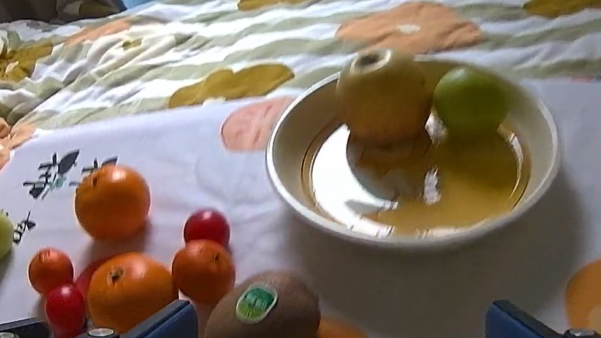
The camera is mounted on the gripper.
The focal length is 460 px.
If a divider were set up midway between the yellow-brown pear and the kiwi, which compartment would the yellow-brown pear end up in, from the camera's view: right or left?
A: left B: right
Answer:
B
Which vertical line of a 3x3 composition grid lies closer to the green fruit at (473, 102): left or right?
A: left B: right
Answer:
B
